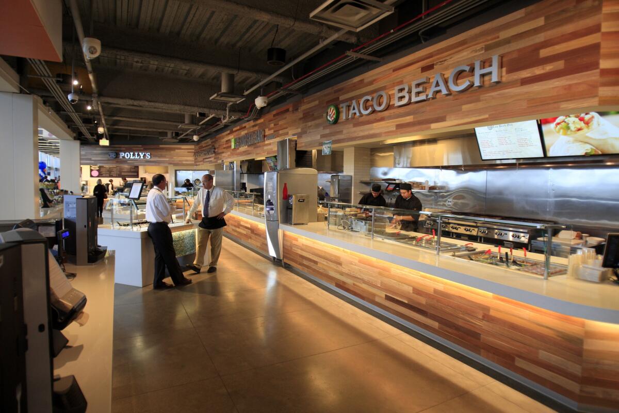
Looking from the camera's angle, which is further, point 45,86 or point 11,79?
point 45,86

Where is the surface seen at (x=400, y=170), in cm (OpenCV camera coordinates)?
(191, -76, 738)

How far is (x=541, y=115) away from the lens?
355 centimetres

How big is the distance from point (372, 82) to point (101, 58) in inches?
217

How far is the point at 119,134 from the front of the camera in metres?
18.4

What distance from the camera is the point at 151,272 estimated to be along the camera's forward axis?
5.61 metres

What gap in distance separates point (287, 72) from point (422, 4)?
3.54m

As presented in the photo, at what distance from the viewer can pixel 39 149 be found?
1997 cm

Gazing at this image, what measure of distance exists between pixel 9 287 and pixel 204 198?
5.32 metres

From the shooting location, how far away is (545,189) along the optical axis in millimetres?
5348

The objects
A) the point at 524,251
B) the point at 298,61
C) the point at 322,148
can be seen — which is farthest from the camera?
the point at 322,148

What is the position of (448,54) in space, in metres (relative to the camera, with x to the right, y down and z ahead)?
(1.71, -1.87, 4.34)

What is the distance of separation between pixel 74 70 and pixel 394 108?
606 cm

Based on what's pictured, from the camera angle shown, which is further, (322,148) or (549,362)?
(322,148)

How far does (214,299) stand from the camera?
16.2ft

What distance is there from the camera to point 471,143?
6129mm

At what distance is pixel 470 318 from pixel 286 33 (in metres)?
5.03

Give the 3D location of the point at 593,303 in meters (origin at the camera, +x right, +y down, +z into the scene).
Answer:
(1.85, 0.63, 2.29)

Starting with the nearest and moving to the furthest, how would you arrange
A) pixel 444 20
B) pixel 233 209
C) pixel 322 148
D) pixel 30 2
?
pixel 30 2
pixel 444 20
pixel 322 148
pixel 233 209

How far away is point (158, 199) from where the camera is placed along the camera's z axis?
16.8ft

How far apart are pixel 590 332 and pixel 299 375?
2.24 meters

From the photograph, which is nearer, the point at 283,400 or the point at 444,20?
the point at 283,400

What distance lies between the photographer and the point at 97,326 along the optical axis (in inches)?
78.1
